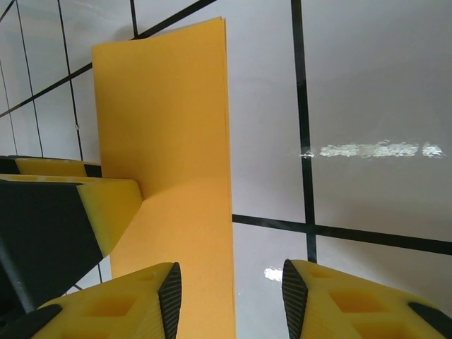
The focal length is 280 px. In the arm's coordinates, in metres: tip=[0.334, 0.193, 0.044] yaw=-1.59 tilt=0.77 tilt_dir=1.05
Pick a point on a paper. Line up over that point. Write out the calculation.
Paper: pixel (166, 141)
Where the gripper would land: (282, 245)
Gap right in the picture ≈ -0.066 m
Gap up in the picture ≈ 0.045 m
Picture right, in the arm's axes = (cos(yaw), sin(yaw)) = (cos(-1.59), sin(-1.59)) = (-0.019, -1.000)
Picture up, in the arm's axes = (-sin(yaw), cos(yaw)) = (1.000, -0.019)
Move = gap right * picture right + gap up * picture up = -0.066 * (-0.019, -1.000) + 0.045 * (1.000, -0.019) = (0.046, 0.065) m
New position = tip + move = (0.334, 0.193) + (0.046, 0.065) = (0.380, 0.258) m
Distance to move = sqrt(0.046^2 + 0.065^2) = 0.080 m
Lined up before the move (within 0.02 m)? 0.080 >= 0.02, so no
